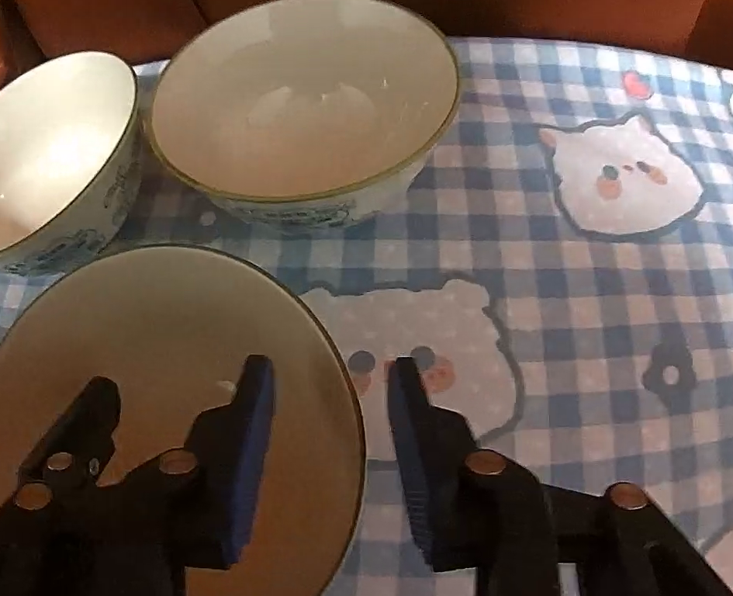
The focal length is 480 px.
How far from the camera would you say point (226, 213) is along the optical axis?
228 mm

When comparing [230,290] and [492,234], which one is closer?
[230,290]

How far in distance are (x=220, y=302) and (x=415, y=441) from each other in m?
0.076

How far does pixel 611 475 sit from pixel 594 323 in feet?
0.220

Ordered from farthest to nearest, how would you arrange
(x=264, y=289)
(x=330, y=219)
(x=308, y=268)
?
(x=308, y=268), (x=330, y=219), (x=264, y=289)

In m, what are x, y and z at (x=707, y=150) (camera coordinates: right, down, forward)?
(0.218, -0.085, 0.234)

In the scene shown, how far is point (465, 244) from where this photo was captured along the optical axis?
0.216 metres

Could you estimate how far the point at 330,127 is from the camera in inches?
8.29

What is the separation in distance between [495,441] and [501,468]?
0.347 feet

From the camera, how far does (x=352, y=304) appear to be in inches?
8.11

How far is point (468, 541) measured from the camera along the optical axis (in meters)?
0.069

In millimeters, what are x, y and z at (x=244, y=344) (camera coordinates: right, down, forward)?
(-36, 14, 137)

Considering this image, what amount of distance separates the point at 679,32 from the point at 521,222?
216mm

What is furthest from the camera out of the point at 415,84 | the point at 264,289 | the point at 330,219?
the point at 415,84

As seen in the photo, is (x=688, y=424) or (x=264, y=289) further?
(x=688, y=424)

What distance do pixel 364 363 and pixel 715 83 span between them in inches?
12.41

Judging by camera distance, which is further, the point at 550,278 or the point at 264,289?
the point at 550,278

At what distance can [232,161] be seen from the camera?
199 mm

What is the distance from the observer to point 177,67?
7.04 inches

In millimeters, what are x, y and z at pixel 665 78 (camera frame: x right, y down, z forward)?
(210, -142, 255)

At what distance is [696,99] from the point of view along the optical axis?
25.2 centimetres

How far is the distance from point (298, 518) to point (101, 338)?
0.281ft

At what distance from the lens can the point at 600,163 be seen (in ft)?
0.757
